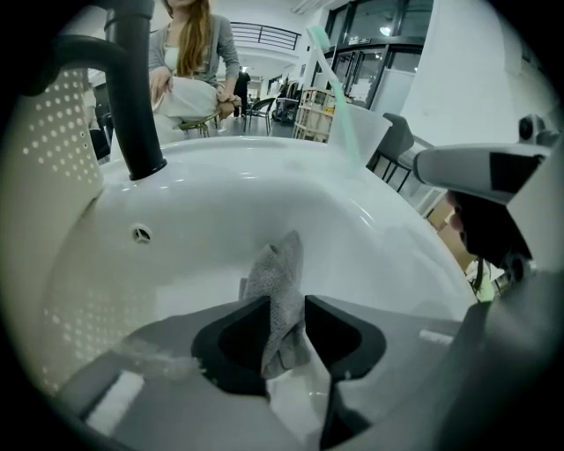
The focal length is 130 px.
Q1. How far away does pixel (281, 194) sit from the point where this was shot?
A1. 5 in

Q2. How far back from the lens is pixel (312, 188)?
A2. 5 in

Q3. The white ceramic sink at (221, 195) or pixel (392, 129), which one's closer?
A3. the white ceramic sink at (221, 195)

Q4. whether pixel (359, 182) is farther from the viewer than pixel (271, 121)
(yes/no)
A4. no

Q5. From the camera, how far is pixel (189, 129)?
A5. 17 in

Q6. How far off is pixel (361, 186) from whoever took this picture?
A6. 6 in

